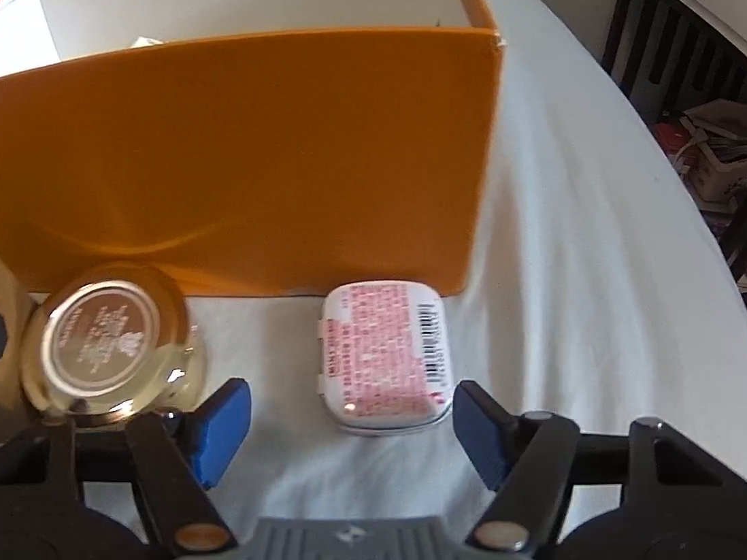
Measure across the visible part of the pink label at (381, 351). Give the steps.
Actual size ≈ 3.2 cm
Edges: (327, 367), (414, 343)
Size in the image = √((414 - 327)² + (367 - 343)²) = 90 px
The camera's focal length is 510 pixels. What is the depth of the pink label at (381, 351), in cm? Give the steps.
Depth = focal length × actual size / size in the image = 510 × 3.2 / 90 = 18.1 cm
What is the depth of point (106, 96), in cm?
13.6
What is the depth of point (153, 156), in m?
0.154
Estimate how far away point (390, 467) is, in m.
0.166
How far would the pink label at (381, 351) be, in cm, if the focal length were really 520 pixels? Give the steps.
Depth = focal length × actual size / size in the image = 520 × 3.2 / 90 = 18.5 cm
